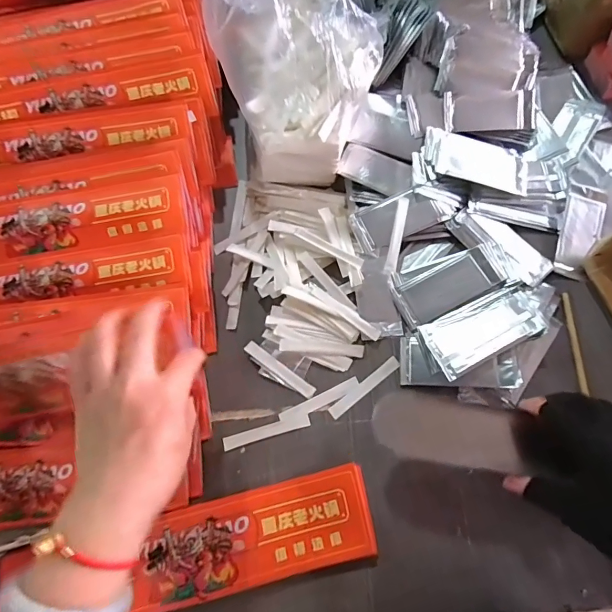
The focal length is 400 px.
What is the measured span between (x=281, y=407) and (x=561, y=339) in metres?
0.321

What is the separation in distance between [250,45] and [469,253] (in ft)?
1.217

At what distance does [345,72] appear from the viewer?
0.403 metres

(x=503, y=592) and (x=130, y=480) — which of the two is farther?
(x=503, y=592)

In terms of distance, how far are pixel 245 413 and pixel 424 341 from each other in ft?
0.688

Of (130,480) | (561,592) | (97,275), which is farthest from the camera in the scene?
(97,275)

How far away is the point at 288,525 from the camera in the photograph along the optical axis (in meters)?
0.407

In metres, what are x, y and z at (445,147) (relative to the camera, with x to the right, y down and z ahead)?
(0.170, -0.193, 0.463)

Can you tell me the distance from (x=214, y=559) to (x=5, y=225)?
41.6 centimetres

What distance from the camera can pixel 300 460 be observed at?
1.424ft

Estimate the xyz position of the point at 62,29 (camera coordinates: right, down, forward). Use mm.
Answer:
(-286, -329, 484)

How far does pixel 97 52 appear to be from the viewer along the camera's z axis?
0.480m

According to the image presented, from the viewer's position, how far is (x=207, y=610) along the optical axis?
1.321ft

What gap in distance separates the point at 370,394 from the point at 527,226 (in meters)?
0.286

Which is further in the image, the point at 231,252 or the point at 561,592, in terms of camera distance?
the point at 231,252

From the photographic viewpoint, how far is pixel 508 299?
428mm

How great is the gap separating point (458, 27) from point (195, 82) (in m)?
0.325

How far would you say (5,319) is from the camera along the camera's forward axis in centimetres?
47.0

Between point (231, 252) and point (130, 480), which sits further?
point (231, 252)

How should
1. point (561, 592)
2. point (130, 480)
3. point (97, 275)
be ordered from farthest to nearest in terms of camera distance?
point (97, 275) → point (561, 592) → point (130, 480)

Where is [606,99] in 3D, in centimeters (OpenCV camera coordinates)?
(43.4, -29.8, 52.1)

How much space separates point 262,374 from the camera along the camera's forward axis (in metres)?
0.459

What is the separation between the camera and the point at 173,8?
18.52 inches
